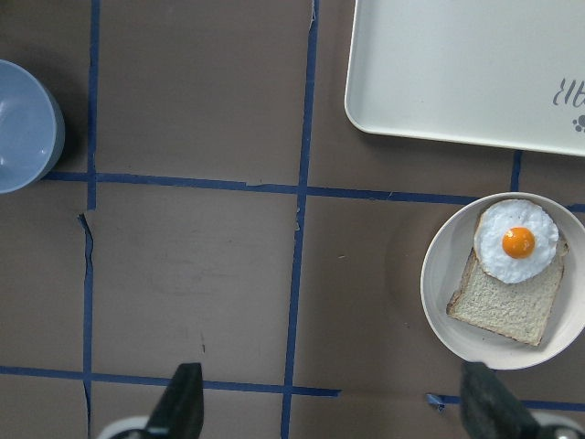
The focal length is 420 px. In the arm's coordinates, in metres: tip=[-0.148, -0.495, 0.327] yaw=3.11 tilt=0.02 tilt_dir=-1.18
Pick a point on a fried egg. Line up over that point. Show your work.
Fried egg: pixel (516, 233)
Where the gripper would land: (308, 245)
Gap right in the image ≈ 0.222 m
Gap up in the image ≈ 0.016 m
Image right, in the arm's axes = (cos(yaw), sin(yaw)) = (cos(3.11), sin(3.11)) = (-1.000, 0.032)
Image up, in the arm's axes = (-sin(yaw), cos(yaw)) = (-0.032, -1.000)
Move = gap right × image right + gap up × image up = 0.222 × (-1.000, 0.032) + 0.016 × (-0.032, -1.000) = (-0.223, -0.009) m
Goal = tip + move = (-0.148, -0.495) + (-0.223, -0.009) = (-0.371, -0.504) m
Distance to move = √((-0.223)² + (-0.009)²) = 0.223 m
Lined up before the move (within 0.02 m)? 0.223 ≥ 0.02, so no
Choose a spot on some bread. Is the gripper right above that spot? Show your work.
Bread: pixel (510, 310)
Where the gripper would land: (308, 245)
Gap right in the image ≈ 0.225 m
Gap up in the image ≈ -0.072 m
Image right, in the arm's axes = (cos(yaw), sin(yaw)) = (cos(3.11), sin(3.11)) = (-1.000, 0.032)
Image up, in the arm's axes = (-sin(yaw), cos(yaw)) = (-0.032, -1.000)
Move = gap right × image right + gap up × image up = 0.225 × (-1.000, 0.032) + (-0.072) × (-0.032, -1.000) = (-0.223, 0.079) m
Goal = tip + move = (-0.148, -0.495) + (-0.223, 0.079) = (-0.371, -0.416) m
Distance to move = √((-0.223)² + 0.079²) = 0.237 m
Lined up (within 0.02 m)? 0.237 ≥ 0.02, so no
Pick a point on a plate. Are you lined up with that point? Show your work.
Plate: pixel (473, 343)
Where the gripper would land: (308, 245)
Gap right in the image ≈ 0.190 m
Gap up in the image ≈ -0.113 m
Image right, in the arm's axes = (cos(yaw), sin(yaw)) = (cos(3.11), sin(3.11)) = (-1.000, 0.032)
Image up, in the arm's axes = (-sin(yaw), cos(yaw)) = (-0.032, -1.000)
Move = gap right × image right + gap up × image up = 0.190 × (-1.000, 0.032) + (-0.113) × (-0.032, -1.000) = (-0.186, 0.119) m
Goal = tip + move = (-0.148, -0.495) + (-0.186, 0.119) = (-0.334, -0.376) m
Distance to move = √((-0.186)² + 0.119²) = 0.221 m
Lined up (within 0.02 m)? 0.221 ≥ 0.02, so no
